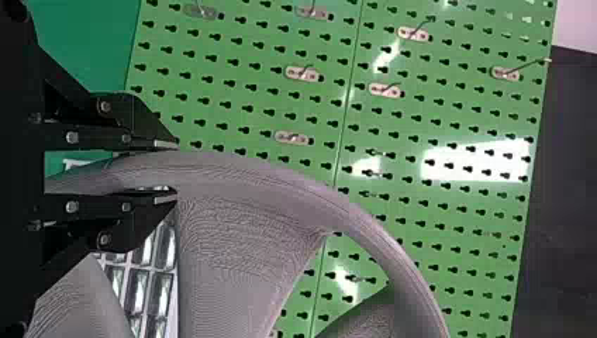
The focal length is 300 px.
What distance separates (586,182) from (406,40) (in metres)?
0.649

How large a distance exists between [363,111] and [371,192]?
190mm

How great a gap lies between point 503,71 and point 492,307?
58.4 cm

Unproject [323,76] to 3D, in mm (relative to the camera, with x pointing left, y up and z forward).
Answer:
(-60, 221, 712)

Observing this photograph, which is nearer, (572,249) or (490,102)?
(490,102)

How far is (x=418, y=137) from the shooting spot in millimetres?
728

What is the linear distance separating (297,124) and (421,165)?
313 mm

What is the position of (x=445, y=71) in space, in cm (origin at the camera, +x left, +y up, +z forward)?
(-36.1, 24.4, 73.6)

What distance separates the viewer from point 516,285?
745 millimetres

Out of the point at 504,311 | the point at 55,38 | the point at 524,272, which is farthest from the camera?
the point at 524,272

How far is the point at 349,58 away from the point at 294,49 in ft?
0.430

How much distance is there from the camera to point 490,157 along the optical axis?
743 millimetres

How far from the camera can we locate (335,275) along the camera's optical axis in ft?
2.322

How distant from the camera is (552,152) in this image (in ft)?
2.707

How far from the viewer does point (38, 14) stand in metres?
0.657

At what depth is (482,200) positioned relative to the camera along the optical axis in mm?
741

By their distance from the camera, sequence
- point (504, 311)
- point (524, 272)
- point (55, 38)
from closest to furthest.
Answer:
point (55, 38)
point (504, 311)
point (524, 272)

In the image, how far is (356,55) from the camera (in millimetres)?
719

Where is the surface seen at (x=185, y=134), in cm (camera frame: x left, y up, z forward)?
(25.3, 8.2, 68.1)

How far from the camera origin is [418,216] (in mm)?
727

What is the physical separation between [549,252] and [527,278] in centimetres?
9.5

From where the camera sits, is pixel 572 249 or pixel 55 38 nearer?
pixel 55 38

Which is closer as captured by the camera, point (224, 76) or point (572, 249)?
point (224, 76)
